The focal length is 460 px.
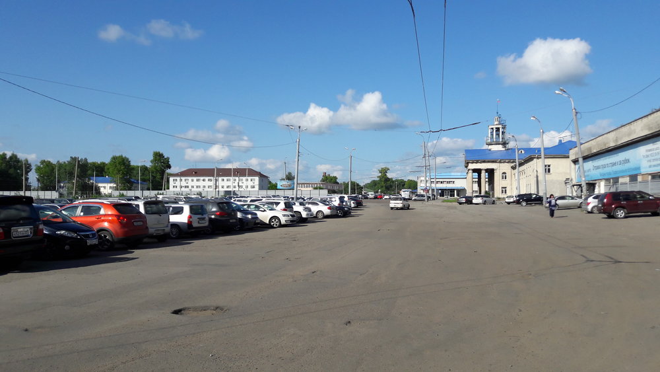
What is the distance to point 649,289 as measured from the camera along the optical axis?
26.7 feet

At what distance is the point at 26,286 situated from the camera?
353 inches

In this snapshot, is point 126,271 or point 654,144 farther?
point 654,144

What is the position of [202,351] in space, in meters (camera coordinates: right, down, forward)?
(-1.42, 1.83, 5.16)

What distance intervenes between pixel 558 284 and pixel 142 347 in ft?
24.0

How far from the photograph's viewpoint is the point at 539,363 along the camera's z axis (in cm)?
482

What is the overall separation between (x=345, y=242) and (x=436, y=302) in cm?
921

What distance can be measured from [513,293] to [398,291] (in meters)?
1.99

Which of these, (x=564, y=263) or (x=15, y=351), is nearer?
(x=15, y=351)

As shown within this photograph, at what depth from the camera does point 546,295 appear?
7.91 meters

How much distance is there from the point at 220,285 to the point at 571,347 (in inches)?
237

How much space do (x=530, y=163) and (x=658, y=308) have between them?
3060 inches

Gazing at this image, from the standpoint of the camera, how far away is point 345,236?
19000 mm

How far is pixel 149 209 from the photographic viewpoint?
17.3m

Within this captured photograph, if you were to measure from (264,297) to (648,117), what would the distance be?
1491 inches

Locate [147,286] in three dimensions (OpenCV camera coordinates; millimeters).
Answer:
(-3476, 1911, 8852)

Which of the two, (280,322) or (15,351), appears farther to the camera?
(280,322)

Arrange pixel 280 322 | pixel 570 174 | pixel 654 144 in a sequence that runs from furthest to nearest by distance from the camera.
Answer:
pixel 570 174 > pixel 654 144 > pixel 280 322

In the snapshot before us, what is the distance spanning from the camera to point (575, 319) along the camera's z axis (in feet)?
21.0

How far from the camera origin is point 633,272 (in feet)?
32.1

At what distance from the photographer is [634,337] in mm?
5559

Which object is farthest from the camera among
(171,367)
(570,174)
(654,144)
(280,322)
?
(570,174)

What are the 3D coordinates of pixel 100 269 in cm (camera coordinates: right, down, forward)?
(-544, 197, 1103)
